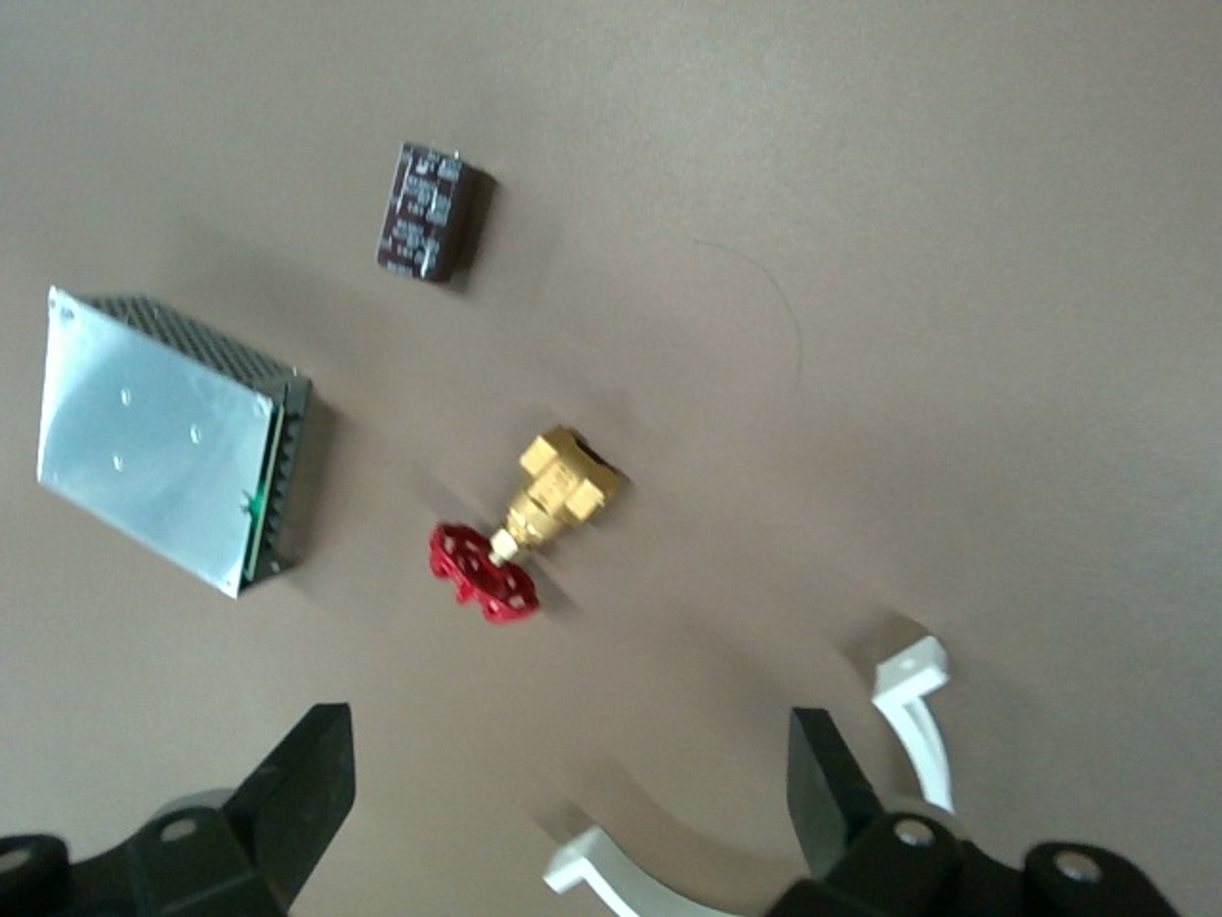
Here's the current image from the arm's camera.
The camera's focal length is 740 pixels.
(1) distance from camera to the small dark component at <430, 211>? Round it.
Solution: 11 inches.
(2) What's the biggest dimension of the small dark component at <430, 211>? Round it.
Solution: 2 inches.
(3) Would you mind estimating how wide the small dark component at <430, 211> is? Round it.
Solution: 1 inch.
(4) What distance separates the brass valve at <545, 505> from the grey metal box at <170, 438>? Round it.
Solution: 7 inches.
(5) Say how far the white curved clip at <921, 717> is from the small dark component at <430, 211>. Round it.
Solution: 10 inches.
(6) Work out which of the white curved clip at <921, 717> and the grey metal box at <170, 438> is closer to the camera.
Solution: The white curved clip.
